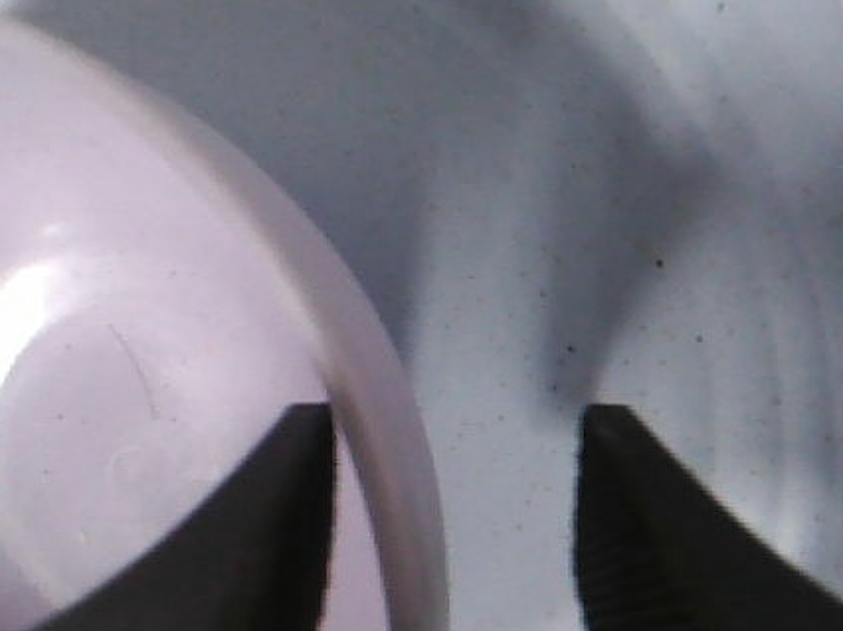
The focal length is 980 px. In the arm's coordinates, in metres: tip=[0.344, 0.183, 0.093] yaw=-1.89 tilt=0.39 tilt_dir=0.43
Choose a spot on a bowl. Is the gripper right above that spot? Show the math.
Bowl: pixel (80, 301)
Going straight down, the gripper lands at: (467, 469)
Gap right in the picture ≈ -0.070 m
Gap up in the picture ≈ 0.014 m
Picture right, in the arm's axes = (cos(yaw), sin(yaw)) = (cos(-1.89), sin(-1.89)) = (-0.314, -0.949)
Picture up, in the arm's axes = (-sin(yaw), cos(yaw)) = (0.949, -0.314)
Move = gap right * picture right + gap up * picture up = -0.070 * (-0.314, -0.949) + 0.014 * (0.949, -0.314) = (0.035, 0.062) m
Goal = tip + move = (0.344, 0.183) + (0.035, 0.062) = (0.379, 0.245) m
Length of the move = sqrt(0.035^2 + 0.062^2) = 0.071 m
Lined up (within 0.02 m)? 0.071 >= 0.02, so no
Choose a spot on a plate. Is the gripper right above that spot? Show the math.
Plate: pixel (594, 105)
Going straight down, the gripper lands at: (467, 469)
Gap right in the picture ≈ 0.010 m
Gap up in the picture ≈ 0.046 m
Picture right, in the arm's axes = (cos(yaw), sin(yaw)) = (cos(-1.89), sin(-1.89)) = (-0.314, -0.949)
Picture up, in the arm's axes = (-sin(yaw), cos(yaw)) = (0.949, -0.314)
Move = gap right * picture right + gap up * picture up = 0.010 * (-0.314, -0.949) + 0.046 * (0.949, -0.314) = (0.041, -0.024) m
Goal = tip + move = (0.344, 0.183) + (0.041, -0.024) = (0.385, 0.159) m
Length of the move = sqrt(0.041^2 + (-0.024)^2) = 0.048 m
Lined up (within 0.02 m)? 0.048 >= 0.02, so no
